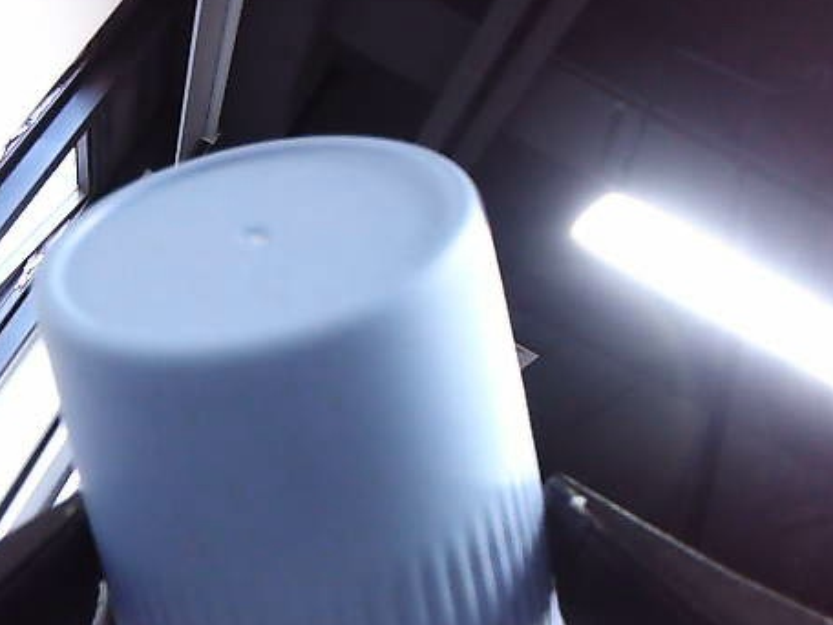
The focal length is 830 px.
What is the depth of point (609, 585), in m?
0.108
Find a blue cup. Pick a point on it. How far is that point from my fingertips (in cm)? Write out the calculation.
Where the fingertips would meet: at (325, 507), depth ≈ 13.3 cm
Blue cup: at (296, 450), depth ≈ 8.9 cm
Forward = object depth − fingertip depth = 8.9 − 13.3 = -4.4 cm
Right of the fingertips ≈ -0.3 cm
Down from the fingertips ≈ -1.5 cm
Straight-line distance = √(forward² + right² + down²) = √((-4.4)² + (-0.3)² + (-1.5)²) = 4.7 cm
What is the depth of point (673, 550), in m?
0.103
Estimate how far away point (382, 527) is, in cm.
9.3
